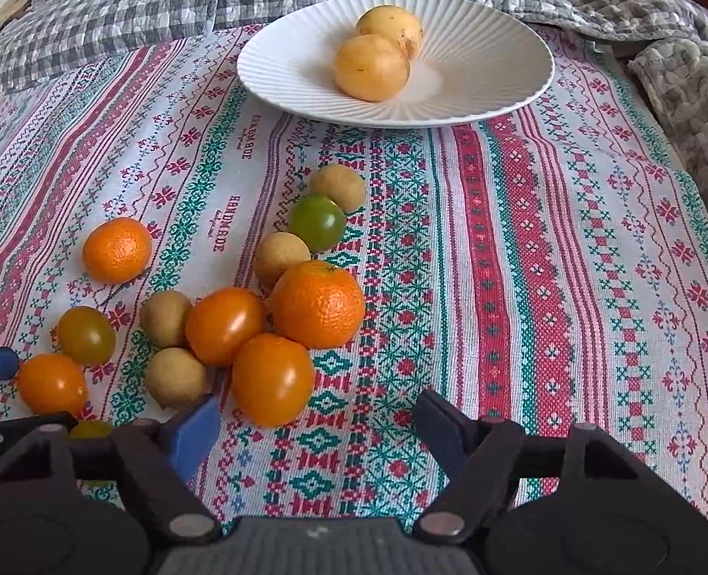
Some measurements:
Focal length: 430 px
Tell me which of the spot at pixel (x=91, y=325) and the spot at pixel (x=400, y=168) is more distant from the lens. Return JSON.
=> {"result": "spot at pixel (x=400, y=168)"}
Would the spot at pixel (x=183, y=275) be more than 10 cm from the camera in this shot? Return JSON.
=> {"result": true}
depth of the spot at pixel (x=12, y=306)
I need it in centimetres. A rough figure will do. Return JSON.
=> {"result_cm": 20}
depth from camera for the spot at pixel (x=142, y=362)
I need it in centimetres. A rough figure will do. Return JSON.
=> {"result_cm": 18}
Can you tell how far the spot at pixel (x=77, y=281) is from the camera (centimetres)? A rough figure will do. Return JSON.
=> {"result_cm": 21}
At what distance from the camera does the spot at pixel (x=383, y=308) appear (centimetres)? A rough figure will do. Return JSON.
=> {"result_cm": 19}
